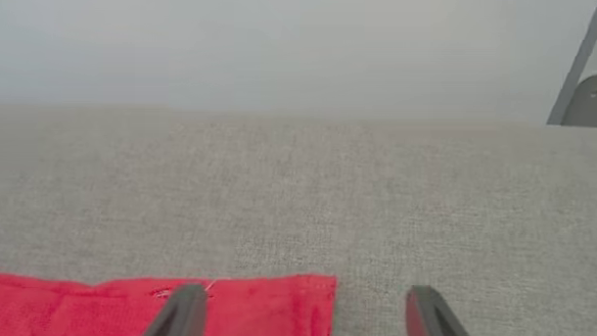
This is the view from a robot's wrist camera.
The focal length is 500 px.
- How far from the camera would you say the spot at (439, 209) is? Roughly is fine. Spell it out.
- Two hundred seventy-two millimetres.
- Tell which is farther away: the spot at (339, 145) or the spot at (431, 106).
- The spot at (431, 106).
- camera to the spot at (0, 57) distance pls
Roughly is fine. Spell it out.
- Five hundred one millimetres.
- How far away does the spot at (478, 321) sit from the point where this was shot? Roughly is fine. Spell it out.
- Two hundred twenty millimetres.
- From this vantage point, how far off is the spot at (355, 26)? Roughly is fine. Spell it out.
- Four hundred forty-five millimetres.
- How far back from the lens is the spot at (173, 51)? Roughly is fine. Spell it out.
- Four hundred seventy-seven millimetres.
